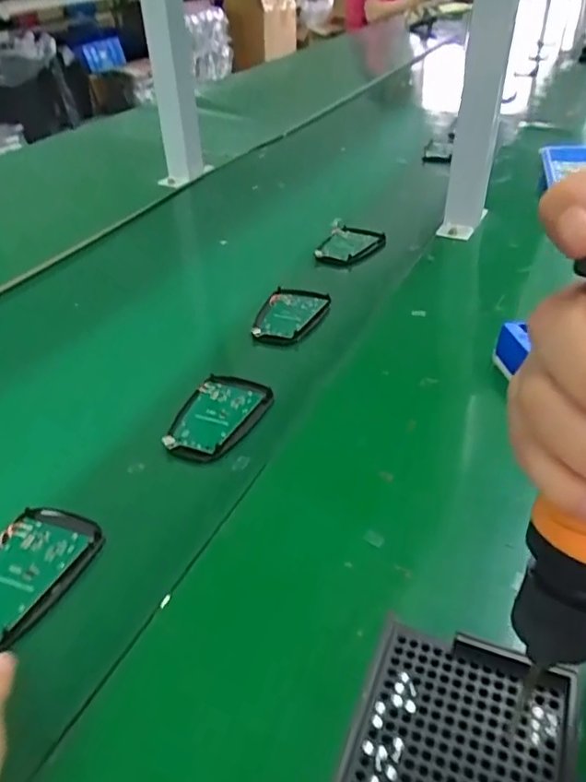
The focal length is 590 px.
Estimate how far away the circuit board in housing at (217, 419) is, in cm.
47.7
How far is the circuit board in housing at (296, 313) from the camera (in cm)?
60.0
